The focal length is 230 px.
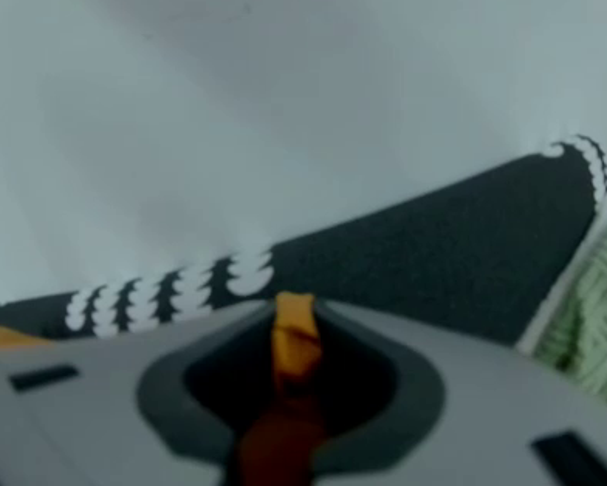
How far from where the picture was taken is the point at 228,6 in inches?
5.32

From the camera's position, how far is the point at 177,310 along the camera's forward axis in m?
0.23

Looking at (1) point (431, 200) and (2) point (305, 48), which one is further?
(1) point (431, 200)

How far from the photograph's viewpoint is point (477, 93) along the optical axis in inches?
7.56

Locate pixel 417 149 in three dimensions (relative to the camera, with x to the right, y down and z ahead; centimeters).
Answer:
(12.4, -9.5, 22.3)

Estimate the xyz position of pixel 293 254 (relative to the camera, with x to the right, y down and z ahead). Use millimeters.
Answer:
(-10, 11, 230)

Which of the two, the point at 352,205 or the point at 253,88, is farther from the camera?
the point at 352,205

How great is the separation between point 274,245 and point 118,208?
0.648 ft

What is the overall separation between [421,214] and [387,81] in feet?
0.46

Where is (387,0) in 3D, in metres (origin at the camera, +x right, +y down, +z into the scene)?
(0.087, -0.222, 0.140)

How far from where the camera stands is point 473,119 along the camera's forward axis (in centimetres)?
20.8

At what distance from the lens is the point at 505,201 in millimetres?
212

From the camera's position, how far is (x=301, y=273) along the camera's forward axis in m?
0.22

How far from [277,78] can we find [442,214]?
0.703 feet

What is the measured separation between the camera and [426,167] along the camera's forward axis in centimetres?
23.4

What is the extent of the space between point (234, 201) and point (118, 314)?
19.8 cm

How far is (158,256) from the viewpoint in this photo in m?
0.27

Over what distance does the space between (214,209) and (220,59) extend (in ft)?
0.51

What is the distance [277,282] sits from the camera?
219mm

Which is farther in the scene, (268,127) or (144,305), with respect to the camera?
(144,305)

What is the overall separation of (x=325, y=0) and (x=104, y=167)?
0.30m
